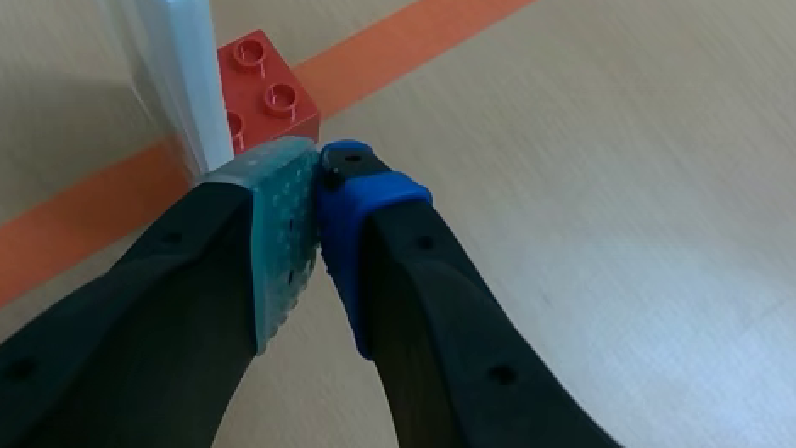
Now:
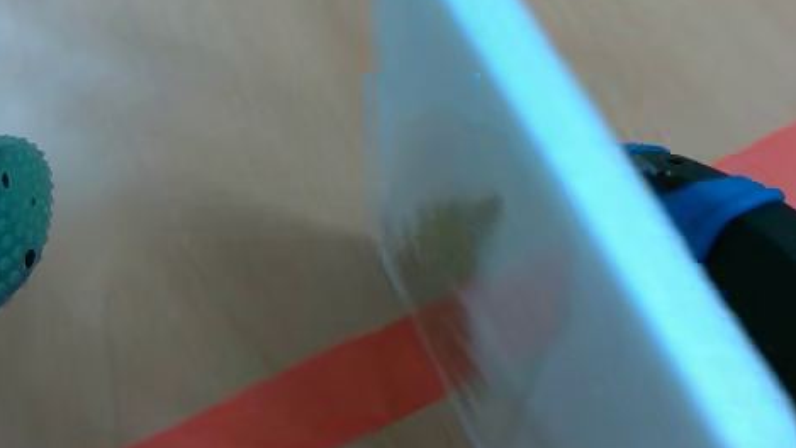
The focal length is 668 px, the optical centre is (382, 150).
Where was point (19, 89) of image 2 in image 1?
out of view
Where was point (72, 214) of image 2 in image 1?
out of view
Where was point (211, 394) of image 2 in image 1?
out of view
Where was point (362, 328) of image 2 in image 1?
[125, 153]
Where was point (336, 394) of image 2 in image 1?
[105, 204]
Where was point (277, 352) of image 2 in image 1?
[53, 179]
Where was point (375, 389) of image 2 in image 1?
[137, 196]
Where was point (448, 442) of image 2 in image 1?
hidden
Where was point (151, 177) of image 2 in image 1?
out of view
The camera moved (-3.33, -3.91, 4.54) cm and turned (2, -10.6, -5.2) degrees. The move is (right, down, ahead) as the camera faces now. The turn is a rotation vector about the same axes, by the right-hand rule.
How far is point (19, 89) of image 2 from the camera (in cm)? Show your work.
Same point in image 1: out of view, so can't triangulate
Depth ≈ 19.1 cm
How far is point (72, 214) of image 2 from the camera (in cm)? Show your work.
Same point in image 1: out of view, so can't triangulate
Depth ≈ 17.4 cm
